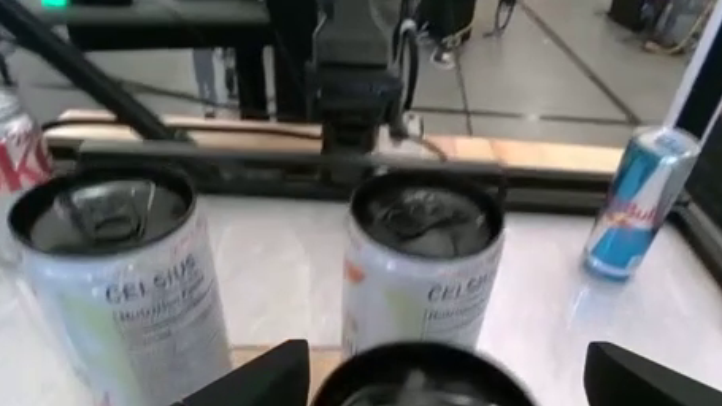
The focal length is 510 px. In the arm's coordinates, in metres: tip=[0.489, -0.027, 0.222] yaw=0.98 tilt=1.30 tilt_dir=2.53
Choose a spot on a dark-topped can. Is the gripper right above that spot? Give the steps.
Dark-topped can: pixel (426, 218)
Where the gripper would land: (448, 404)
Error right in the image ≈ -0.003 m
Error up in the image ≈ 0.080 m
Image right, in the arm's axes = (cos(yaw), sin(yaw)) = (cos(0.98), sin(0.98)) = (0.557, 0.830)
Image up, in the arm's axes = (-sin(yaw), cos(yaw)) = (-0.830, 0.557)
Move = error right · image right + error up · image up = -0.003 · (0.557, 0.830) + 0.080 · (-0.830, 0.557) = (-0.068, 0.042) m
Target = tip + move = (0.489, -0.027) + (-0.068, 0.042) = (0.421, 0.015) m
Distance to move = √((-0.068)² + 0.042²) = 0.080 m
Lined up (within 0.02 m)? 0.080 ≥ 0.02, so no
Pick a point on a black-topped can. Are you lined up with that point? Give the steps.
Black-topped can: pixel (108, 225)
Where the gripper would land: (448, 404)
Error right in the image ≈ -0.104 m
Error up in the image ≈ 0.060 m
Image right, in the arm's axes = (cos(yaw), sin(yaw)) = (cos(0.98), sin(0.98)) = (0.557, 0.830)
Image up, in the arm's axes = (-sin(yaw), cos(yaw)) = (-0.830, 0.557)
Move = error right · image right + error up · image up = -0.104 · (0.557, 0.830) + 0.060 · (-0.830, 0.557) = (-0.108, -0.053) m
Target = tip + move = (0.489, -0.027) + (-0.108, -0.053) = (0.381, -0.080) m
Distance to move = √((-0.108)² + (-0.053)²) = 0.120 m
Lined up (within 0.02 m)? 0.120 ≥ 0.02, so no
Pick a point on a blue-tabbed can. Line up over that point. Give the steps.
Blue-tabbed can: pixel (662, 148)
Where the gripper would land: (448, 404)
Error right in the image ≈ 0.202 m
Error up in the image ≈ 0.317 m
Image right, in the arm's axes = (cos(yaw), sin(yaw)) = (cos(0.98), sin(0.98)) = (0.557, 0.830)
Image up, in the arm's axes = (-sin(yaw), cos(yaw)) = (-0.830, 0.557)
Move = error right · image right + error up · image up = 0.202 · (0.557, 0.830) + 0.317 · (-0.830, 0.557) = (-0.151, 0.344) m
Target = tip + move = (0.489, -0.027) + (-0.151, 0.344) = (0.338, 0.317) m
Distance to move = √((-0.151)² + 0.344²) = 0.376 m
Lined up before moving (within 0.02 m)? 0.376 ≥ 0.02, so no
